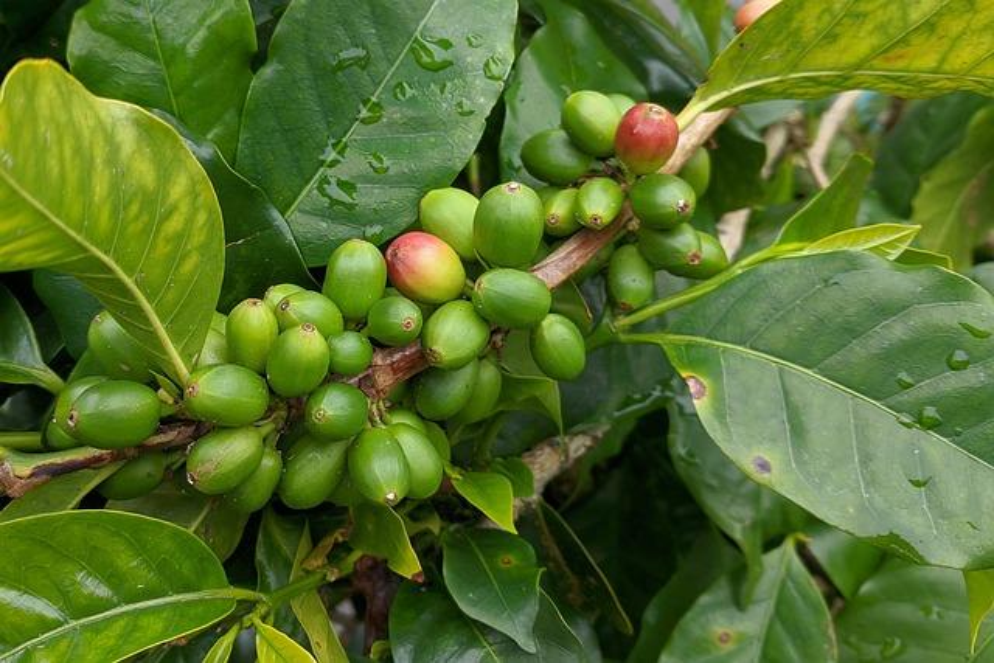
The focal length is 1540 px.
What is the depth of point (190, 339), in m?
0.256
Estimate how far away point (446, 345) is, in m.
0.262
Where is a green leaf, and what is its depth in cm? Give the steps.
Position in the image: (494, 581)
Edge pixels: (458, 531), (536, 651)
Size in the image = √((536 - 458)² + (651 - 531)²) = 143 px
Real size ≈ 2.7 cm
Depth = focal length × real size / size in the image = 1540 × 2.7 / 143 = 29.1 cm
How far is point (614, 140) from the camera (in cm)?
29.2
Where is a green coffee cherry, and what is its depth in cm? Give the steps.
Position in the image: (114, 415)
Edge pixels: (66, 421), (160, 407)
Size in the image = √((160 - 66)² + (421 - 407)²) = 95 px
Real size ≈ 1.5 cm
Depth = focal length × real size / size in the image = 1540 × 1.5 / 95 = 24.3 cm
